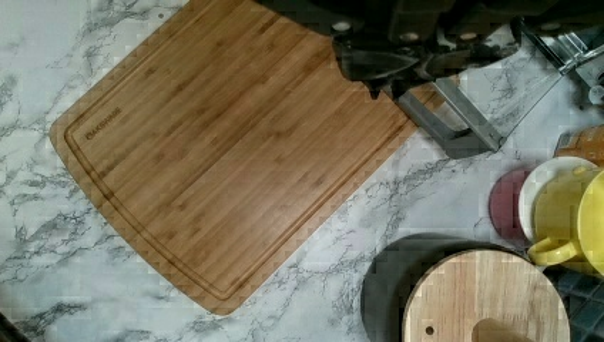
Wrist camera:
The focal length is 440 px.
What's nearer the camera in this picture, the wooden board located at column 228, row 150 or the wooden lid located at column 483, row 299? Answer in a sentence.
Weighing the wooden board located at column 228, row 150 against the wooden lid located at column 483, row 299 for camera distance, the nearer is the wooden lid.
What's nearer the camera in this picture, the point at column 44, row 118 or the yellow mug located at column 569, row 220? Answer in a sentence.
Weighing the point at column 44, row 118 against the yellow mug located at column 569, row 220 for camera distance, the nearer is the yellow mug located at column 569, row 220.
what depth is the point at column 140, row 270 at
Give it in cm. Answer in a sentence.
Along the camera's viewing axis, the point at column 140, row 270 is 49.5 cm out.
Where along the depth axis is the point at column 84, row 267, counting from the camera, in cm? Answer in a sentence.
The range from the camera to the point at column 84, row 267 is 49.1 cm.
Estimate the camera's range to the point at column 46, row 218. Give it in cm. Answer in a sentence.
The distance between the lens and the point at column 46, row 218 is 49.1 cm.
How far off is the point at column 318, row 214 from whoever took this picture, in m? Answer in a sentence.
The point at column 318, row 214 is at a depth of 0.504 m.
